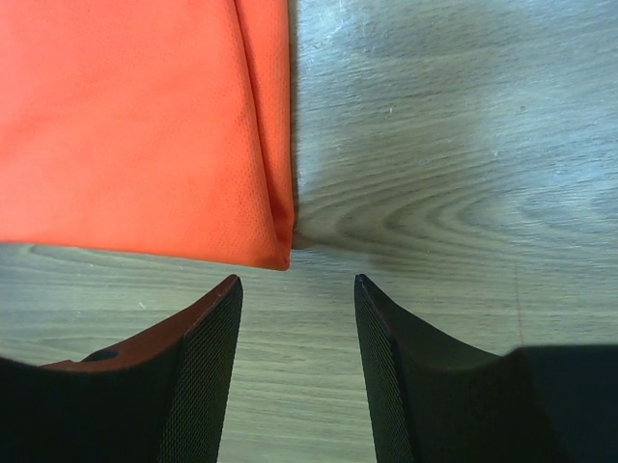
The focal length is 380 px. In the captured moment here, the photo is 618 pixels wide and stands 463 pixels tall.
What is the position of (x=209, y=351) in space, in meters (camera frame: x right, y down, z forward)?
(-0.028, 0.032, 0.101)

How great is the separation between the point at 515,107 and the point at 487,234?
0.148 feet

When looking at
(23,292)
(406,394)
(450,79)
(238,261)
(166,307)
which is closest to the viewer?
(406,394)

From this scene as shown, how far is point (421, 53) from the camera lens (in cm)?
11.9

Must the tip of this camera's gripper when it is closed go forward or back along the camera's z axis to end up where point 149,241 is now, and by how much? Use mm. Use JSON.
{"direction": "forward", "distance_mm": 22}

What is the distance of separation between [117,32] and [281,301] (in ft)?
0.427

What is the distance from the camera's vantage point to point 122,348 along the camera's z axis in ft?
0.262

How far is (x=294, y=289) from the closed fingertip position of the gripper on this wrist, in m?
0.030

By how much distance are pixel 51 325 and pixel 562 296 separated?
0.302 metres

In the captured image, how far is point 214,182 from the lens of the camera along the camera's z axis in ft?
0.483

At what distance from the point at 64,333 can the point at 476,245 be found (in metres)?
0.269

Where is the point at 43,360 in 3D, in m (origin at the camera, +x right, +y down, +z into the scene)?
(-0.205, 0.097, 0.286)

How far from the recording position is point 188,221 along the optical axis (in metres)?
0.161

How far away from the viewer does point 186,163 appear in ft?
0.487

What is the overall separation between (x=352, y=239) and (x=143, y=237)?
0.094 metres

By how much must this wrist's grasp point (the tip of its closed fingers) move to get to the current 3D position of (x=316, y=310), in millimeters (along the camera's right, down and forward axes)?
(8, 17, 31)

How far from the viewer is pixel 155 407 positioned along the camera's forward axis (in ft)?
0.226

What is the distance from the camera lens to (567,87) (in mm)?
111

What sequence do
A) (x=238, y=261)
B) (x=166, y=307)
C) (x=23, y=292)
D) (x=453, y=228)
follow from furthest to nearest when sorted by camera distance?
1. (x=23, y=292)
2. (x=166, y=307)
3. (x=238, y=261)
4. (x=453, y=228)

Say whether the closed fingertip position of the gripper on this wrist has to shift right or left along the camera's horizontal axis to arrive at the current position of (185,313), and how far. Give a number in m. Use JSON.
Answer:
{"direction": "left", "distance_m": 0.029}

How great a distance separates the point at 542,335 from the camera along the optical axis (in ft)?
0.491

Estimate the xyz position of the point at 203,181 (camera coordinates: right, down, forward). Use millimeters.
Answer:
(-43, -20, 149)

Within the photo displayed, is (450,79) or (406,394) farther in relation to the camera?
(450,79)

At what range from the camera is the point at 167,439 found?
2.91 inches

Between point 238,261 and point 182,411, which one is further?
point 238,261

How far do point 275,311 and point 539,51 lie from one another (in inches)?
5.80

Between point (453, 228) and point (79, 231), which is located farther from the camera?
point (79, 231)
